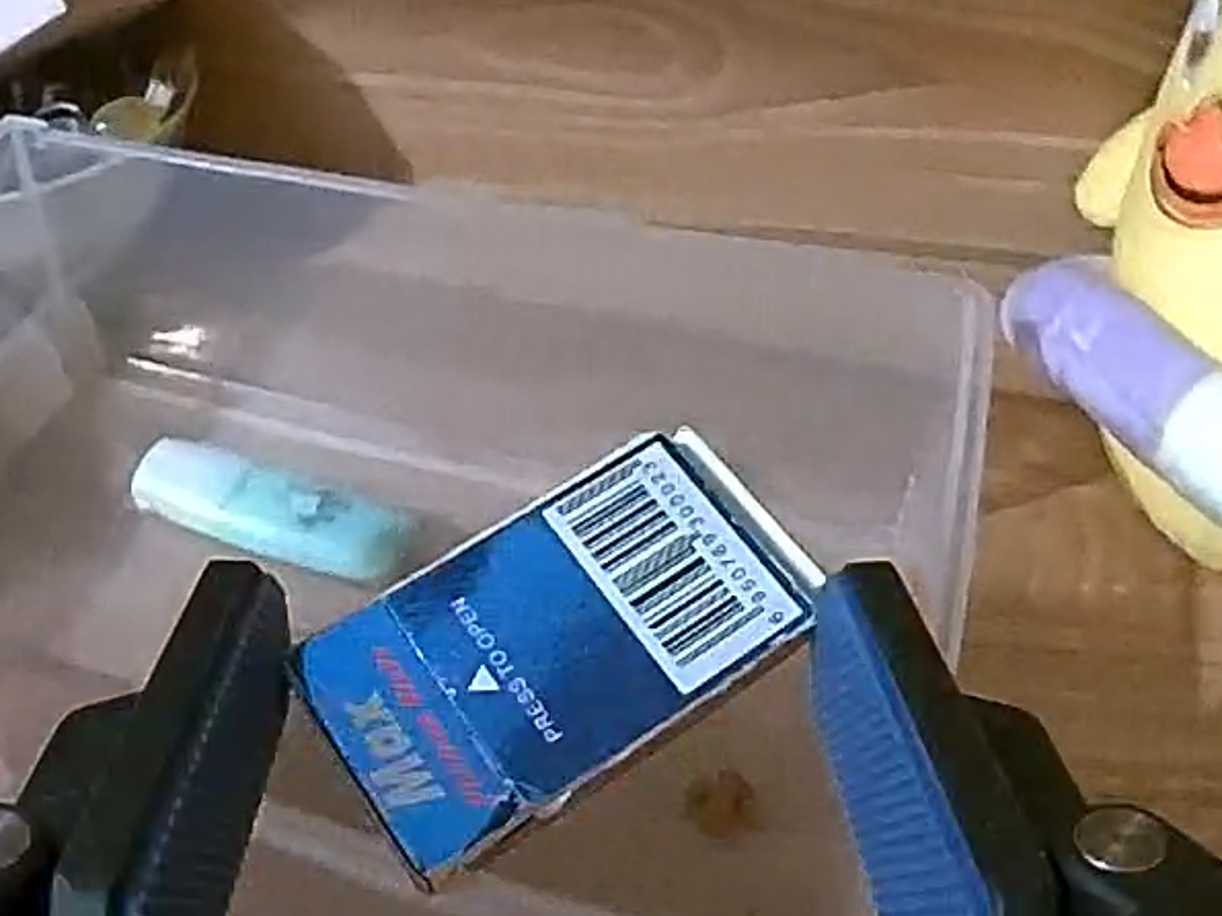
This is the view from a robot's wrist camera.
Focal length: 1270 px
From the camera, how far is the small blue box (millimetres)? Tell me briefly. 122mm.
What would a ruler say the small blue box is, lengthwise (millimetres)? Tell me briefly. Best guess, 49mm.
